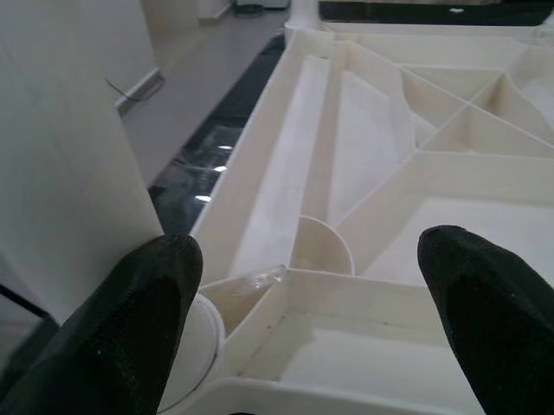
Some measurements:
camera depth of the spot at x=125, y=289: 2.6 inches
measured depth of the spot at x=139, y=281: 2.7 inches
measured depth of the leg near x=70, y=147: 2.5 inches
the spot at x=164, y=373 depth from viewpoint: 3.0 inches
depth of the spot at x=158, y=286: 2.9 inches
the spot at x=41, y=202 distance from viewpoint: 2.6 inches
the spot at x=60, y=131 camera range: 2.5 inches
